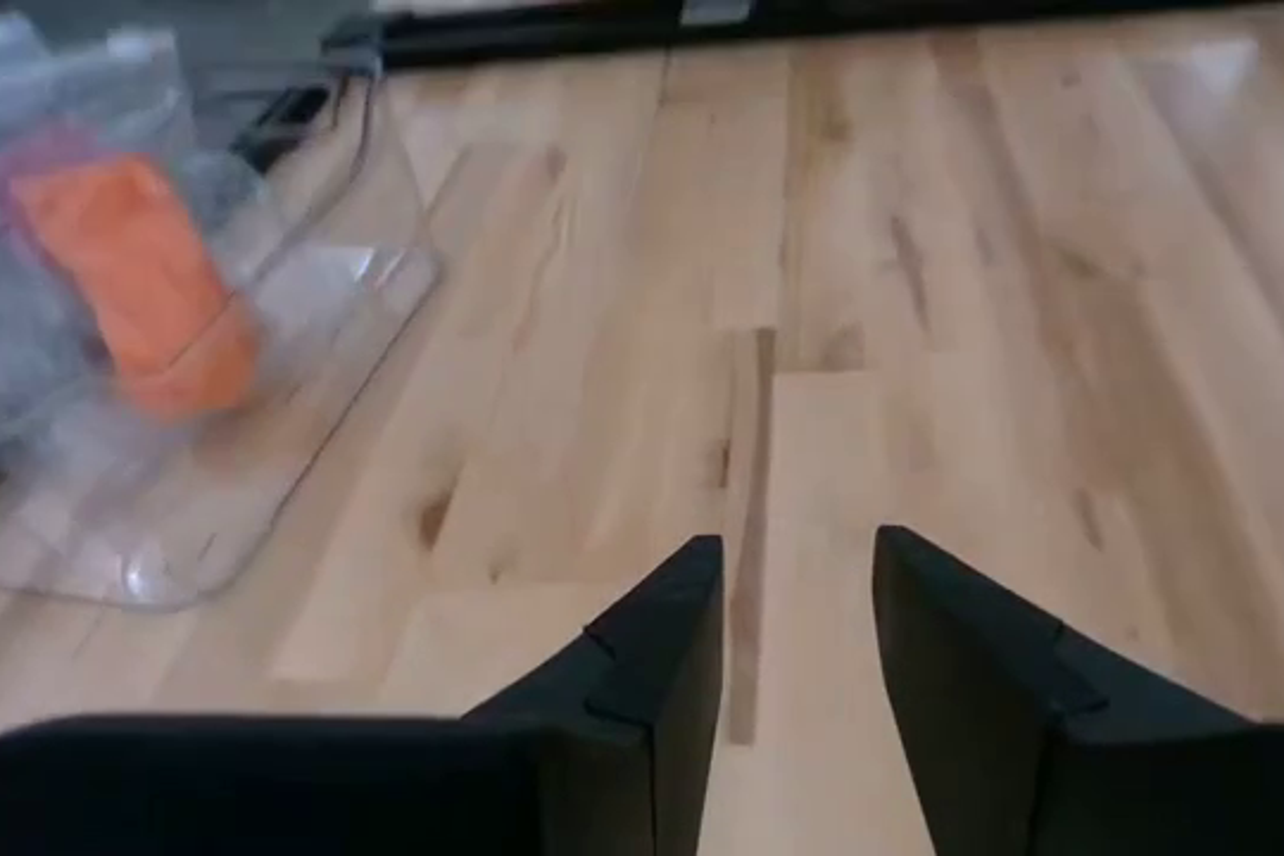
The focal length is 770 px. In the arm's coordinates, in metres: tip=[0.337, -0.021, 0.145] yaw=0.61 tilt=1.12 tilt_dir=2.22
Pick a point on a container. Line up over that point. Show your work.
Container: at (303, 452)
Spot straight below the gripper: below the image
Gap right in the image ≈ -0.224 m
Gap up in the image ≈ 0.177 m
Image right, in the arm's axes = (cos(yaw), sin(yaw)) = (cos(0.61), sin(0.61)) = (0.820, 0.573)
Image up, in the arm's axes = (-sin(yaw), cos(yaw)) = (-0.573, 0.820)
Move = gap right × image right + gap up × image up = -0.224 × (0.820, 0.573) + 0.177 × (-0.573, 0.820) = (-0.285, 0.017) m
Goal = tip + move = (0.337, -0.021) + (-0.285, 0.017) = (0.052, -0.004) m
Distance to move = √((-0.285)² + 0.017²) = 0.286 m
Lined up before moving (within 0.02 m)? 0.286 ≥ 0.02, so no
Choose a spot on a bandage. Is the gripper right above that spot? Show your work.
Bandage: at (162, 284)
Spot straight below the gripper: below the image
Gap right in the image ≈ -0.277 m
Gap up in the image ≈ 0.225 m
Image right, in the arm's axes = (cos(yaw), sin(yaw)) = (cos(0.61), sin(0.61)) = (0.820, 0.573)
Image up, in the arm's axes = (-sin(yaw), cos(yaw)) = (-0.573, 0.820)
Move = gap right × image right + gap up × image up = -0.277 × (0.820, 0.573) + 0.225 × (-0.573, 0.820) = (-0.356, 0.026) m
Goal = tip + move = (0.337, -0.021) + (-0.356, 0.026) = (-0.019, 0.005) m
Distance to move = √((-0.356)² + 0.026²) = 0.357 m
Lined up (within 0.02 m)? 0.357 ≥ 0.02, so no
